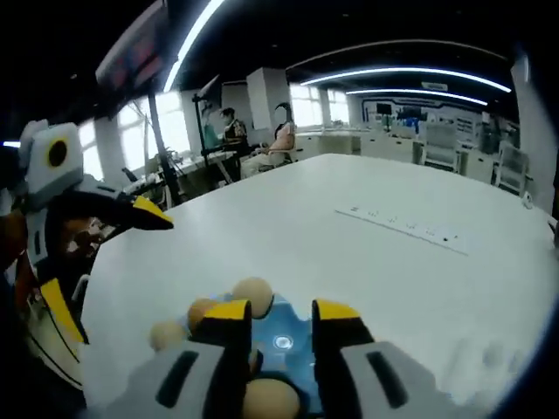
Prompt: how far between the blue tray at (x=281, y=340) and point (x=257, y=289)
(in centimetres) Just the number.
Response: 5

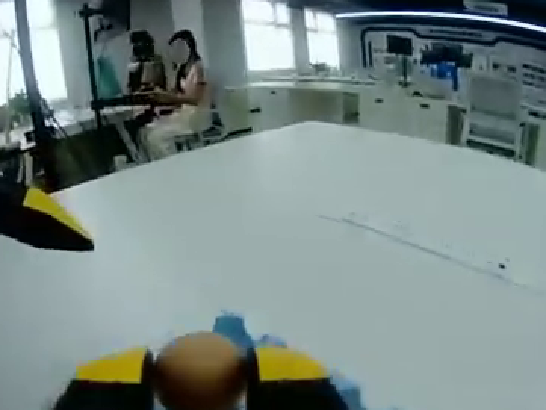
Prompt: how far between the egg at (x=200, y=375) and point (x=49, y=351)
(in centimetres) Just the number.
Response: 18

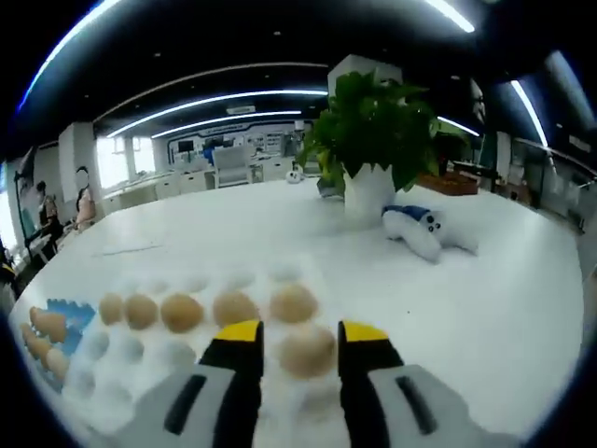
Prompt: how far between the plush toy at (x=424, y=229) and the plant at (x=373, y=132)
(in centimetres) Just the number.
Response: 19

